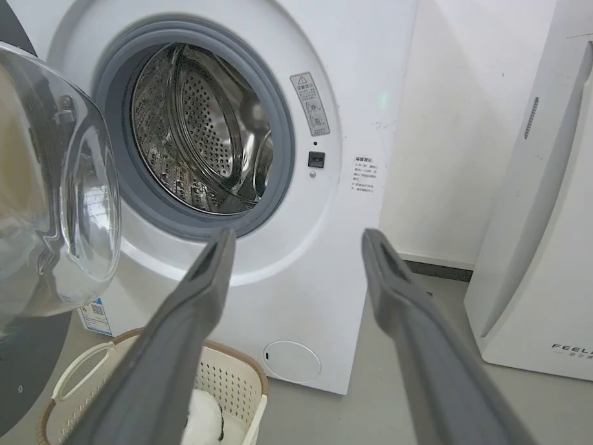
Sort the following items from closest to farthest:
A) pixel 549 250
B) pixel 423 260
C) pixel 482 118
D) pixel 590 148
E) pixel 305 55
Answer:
1. pixel 305 55
2. pixel 590 148
3. pixel 549 250
4. pixel 482 118
5. pixel 423 260

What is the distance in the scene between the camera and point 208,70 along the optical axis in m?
0.789

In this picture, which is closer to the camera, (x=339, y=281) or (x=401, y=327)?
(x=401, y=327)

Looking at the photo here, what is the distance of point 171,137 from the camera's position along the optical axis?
33.07 inches

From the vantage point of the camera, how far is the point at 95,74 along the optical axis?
467mm

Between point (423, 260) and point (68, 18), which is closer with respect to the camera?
point (68, 18)

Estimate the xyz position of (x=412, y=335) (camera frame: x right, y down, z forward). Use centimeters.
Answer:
(2.6, 2.5, 7.2)

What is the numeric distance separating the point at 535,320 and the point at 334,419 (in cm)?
44.5

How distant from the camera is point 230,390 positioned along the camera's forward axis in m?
0.563

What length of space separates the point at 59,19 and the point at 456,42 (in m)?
0.792

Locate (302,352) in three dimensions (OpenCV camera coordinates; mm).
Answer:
(10, 237, 586)

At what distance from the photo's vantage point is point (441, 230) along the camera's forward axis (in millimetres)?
946

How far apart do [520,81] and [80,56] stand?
2.977 feet

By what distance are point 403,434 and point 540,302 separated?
363 mm

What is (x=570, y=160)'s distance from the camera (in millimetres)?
508

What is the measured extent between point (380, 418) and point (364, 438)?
0.053 m

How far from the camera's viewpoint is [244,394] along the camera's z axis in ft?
1.793

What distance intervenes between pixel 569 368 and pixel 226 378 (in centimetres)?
72.1

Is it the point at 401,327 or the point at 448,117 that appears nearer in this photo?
the point at 401,327

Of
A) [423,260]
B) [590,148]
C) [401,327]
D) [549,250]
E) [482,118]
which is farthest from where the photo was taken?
[423,260]

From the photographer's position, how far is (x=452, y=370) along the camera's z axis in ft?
0.207

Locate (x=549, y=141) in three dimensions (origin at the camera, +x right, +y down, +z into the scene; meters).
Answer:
(0.438, -0.140, 0.543)

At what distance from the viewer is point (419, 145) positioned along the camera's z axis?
2.824 ft
